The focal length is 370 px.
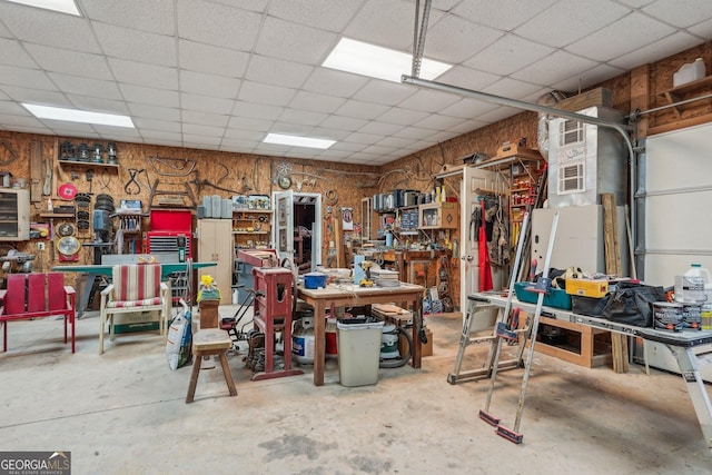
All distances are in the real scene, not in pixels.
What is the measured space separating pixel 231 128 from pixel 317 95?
2033mm

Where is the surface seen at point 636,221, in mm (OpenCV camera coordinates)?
(2856, -158, 3773)

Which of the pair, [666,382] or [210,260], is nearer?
[666,382]

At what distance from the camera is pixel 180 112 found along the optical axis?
527 cm

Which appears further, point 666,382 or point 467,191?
point 467,191

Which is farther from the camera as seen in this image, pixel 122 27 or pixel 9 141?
pixel 9 141

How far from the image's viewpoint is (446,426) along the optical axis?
8.06 feet

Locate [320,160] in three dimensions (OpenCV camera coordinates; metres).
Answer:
(-0.79, -1.72, 8.32)

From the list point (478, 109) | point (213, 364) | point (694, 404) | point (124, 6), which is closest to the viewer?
point (694, 404)

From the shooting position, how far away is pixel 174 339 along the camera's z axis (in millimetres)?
3586

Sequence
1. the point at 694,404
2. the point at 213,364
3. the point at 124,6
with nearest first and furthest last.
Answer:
the point at 694,404, the point at 124,6, the point at 213,364

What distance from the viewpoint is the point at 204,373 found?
3.41 metres

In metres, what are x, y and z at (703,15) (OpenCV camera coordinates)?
(2.77, -1.77, 2.96)

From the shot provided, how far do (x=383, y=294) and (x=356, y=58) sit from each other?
2370 mm

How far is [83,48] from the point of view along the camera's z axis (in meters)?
3.49

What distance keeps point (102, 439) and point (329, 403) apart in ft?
4.76

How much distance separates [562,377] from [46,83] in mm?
6320

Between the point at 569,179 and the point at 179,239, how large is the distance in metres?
6.12

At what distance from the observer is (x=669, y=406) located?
2775mm

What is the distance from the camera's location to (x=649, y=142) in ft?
12.0

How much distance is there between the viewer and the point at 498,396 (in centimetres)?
292

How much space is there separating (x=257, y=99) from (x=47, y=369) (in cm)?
367

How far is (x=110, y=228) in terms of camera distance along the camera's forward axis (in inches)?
263
